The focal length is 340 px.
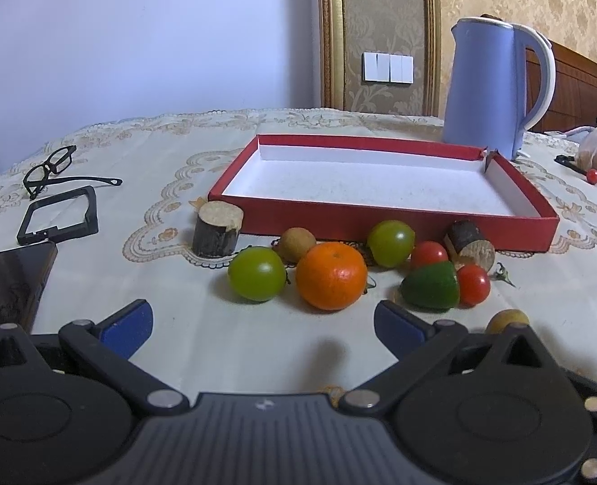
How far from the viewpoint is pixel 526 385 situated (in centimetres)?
5.6

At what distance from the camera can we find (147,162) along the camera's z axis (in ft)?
1.434

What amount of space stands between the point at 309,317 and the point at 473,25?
51.3 centimetres

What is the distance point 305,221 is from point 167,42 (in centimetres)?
90.7

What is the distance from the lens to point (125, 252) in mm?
251

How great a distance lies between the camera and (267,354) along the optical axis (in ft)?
0.577

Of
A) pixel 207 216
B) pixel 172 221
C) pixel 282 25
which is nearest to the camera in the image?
pixel 207 216

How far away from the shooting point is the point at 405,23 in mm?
848

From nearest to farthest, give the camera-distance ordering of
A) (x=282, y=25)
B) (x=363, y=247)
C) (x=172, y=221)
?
(x=363, y=247) < (x=172, y=221) < (x=282, y=25)

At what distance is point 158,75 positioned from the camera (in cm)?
87.8

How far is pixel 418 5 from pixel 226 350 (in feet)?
3.646

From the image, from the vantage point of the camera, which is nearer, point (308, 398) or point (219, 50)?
point (308, 398)

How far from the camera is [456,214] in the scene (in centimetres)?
23.9

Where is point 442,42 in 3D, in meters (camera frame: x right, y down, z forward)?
(0.511, -0.664, 0.921)

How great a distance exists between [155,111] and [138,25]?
28.9cm

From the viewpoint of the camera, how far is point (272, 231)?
0.890 feet

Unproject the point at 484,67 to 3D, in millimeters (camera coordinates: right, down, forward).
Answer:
(301, -266, 418)

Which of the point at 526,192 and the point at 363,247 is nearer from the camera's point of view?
the point at 363,247

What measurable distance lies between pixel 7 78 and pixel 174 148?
3.003 ft

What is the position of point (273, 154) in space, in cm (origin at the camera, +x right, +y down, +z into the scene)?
(-3.2, -11.3, 42.3)

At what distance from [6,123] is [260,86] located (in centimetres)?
93.3

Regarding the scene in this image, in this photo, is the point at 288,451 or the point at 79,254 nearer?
the point at 288,451

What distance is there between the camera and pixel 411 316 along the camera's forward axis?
0.375 ft
